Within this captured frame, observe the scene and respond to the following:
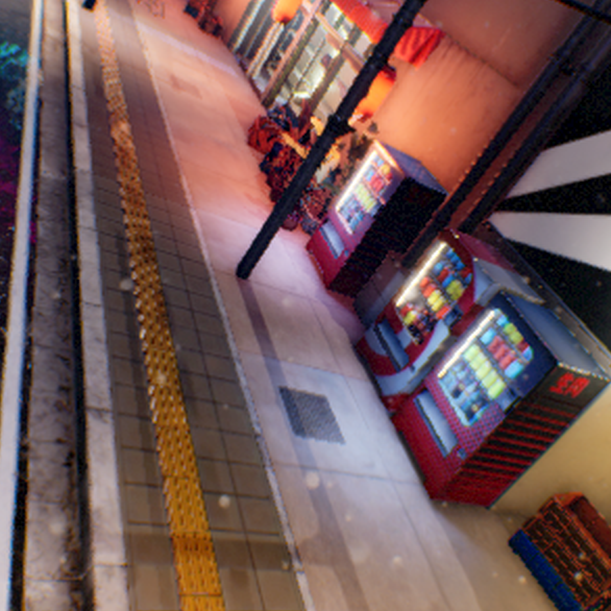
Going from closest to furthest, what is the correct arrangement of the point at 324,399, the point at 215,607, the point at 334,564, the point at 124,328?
the point at 215,607 < the point at 334,564 < the point at 124,328 < the point at 324,399

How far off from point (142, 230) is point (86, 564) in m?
4.47

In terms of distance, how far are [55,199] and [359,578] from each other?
18.2ft

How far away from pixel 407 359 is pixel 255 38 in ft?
41.0

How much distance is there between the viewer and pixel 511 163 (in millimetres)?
8088

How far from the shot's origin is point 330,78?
13.6 m

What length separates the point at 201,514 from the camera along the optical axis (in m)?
5.46

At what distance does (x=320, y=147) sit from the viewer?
25.6 feet

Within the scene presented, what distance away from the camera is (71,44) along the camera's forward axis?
39.3 feet

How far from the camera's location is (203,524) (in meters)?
5.39

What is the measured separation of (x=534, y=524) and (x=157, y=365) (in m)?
4.27

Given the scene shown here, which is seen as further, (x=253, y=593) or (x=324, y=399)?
(x=324, y=399)

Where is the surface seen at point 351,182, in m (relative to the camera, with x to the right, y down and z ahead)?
(0.69, -1.88, 9.92)

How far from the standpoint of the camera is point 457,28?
34.7 ft

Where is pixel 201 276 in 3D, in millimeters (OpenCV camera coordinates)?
(-1281, -388, 8220)

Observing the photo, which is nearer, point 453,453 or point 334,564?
point 334,564

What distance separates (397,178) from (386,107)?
276cm

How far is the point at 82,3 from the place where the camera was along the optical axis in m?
14.4

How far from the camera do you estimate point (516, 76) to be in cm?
926

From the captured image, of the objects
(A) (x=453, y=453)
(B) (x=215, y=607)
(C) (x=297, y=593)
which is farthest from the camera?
(A) (x=453, y=453)

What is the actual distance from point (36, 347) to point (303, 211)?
5.95 m

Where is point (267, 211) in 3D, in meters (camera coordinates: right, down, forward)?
(-0.62, -1.59, 10.94)

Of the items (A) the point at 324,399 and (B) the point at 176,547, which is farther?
(A) the point at 324,399
